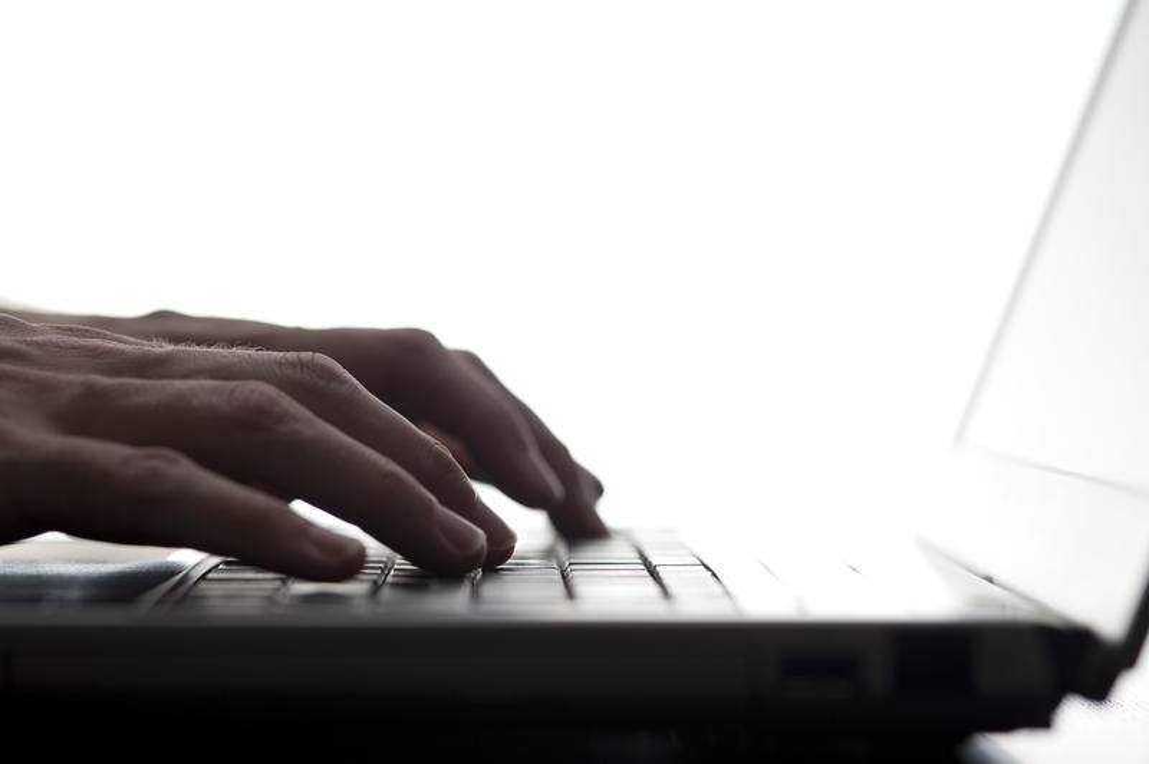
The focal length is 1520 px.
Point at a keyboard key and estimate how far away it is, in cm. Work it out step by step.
Position in the image: (328, 592)
Opposite edges: (280, 595), (374, 590)
Apparent span = sqrt((374 - 280)^2 + (595 - 590)^2) = 94 px
Actual span: about 1.8 cm
Depth = focal length * actual span / apparent span = 1520 * 1.8 / 94 = 29.1 cm
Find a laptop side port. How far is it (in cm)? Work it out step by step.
Position in the image: (932, 664)
Opposite edges: (894, 661), (971, 667)
Apparent span = sqrt((971 - 894)^2 + (667 - 661)^2) = 77 px
Actual span: about 1.3 cm
Depth = focal length * actual span / apparent span = 1520 * 1.3 / 77 = 25.7 cm
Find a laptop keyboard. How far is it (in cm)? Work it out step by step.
Position in the image: (486, 589)
Opposite edges: (180, 593), (714, 576)
Apparent span = sqrt((714 - 180)^2 + (593 - 576)^2) = 534 px
Actual span: about 10.9 cm
Depth = focal length * actual span / apparent span = 1520 * 10.9 / 534 = 31.0 cm
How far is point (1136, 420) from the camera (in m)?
0.32
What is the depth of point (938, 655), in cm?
25.8
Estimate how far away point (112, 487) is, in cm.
28.7
